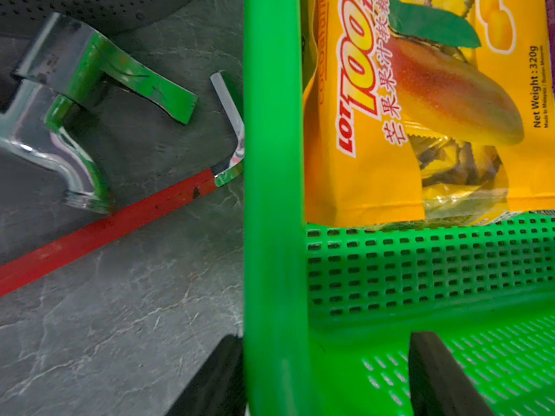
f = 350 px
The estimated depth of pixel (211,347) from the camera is 0.183 m.
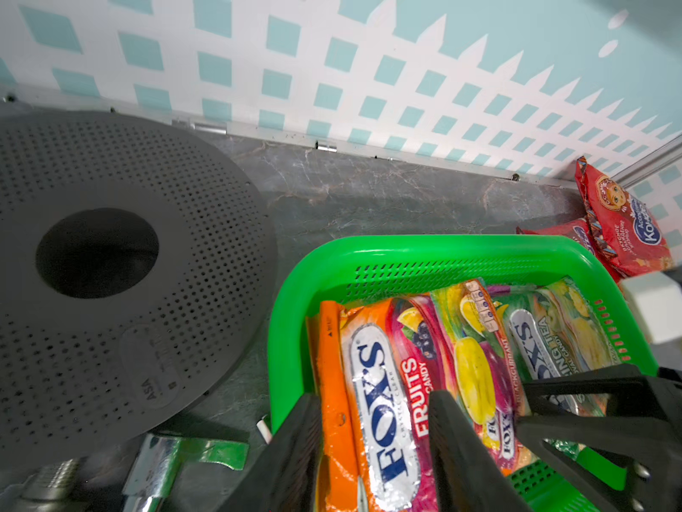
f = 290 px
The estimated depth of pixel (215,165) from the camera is 0.231 m.
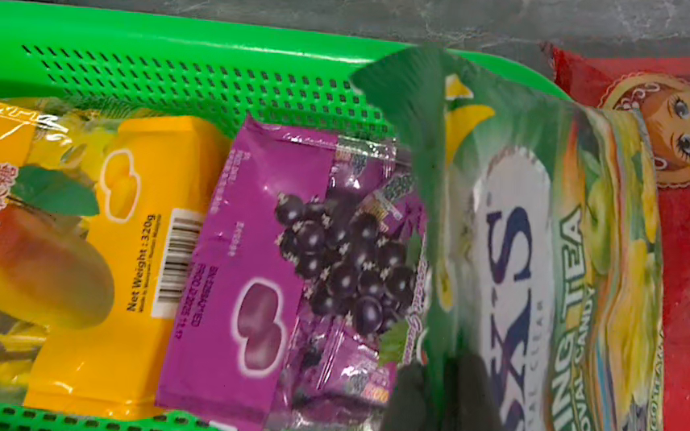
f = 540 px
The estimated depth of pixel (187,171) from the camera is 0.293 m.
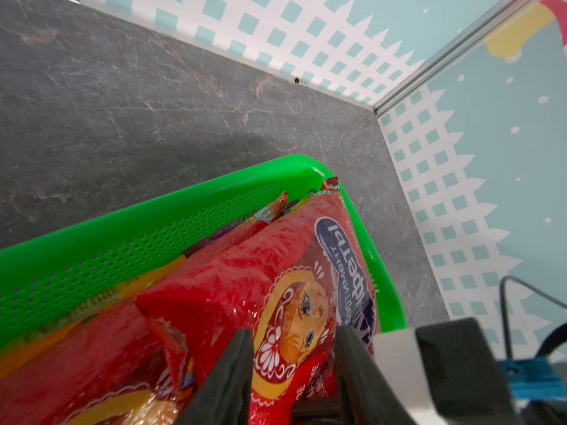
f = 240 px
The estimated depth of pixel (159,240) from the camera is 0.195 m.
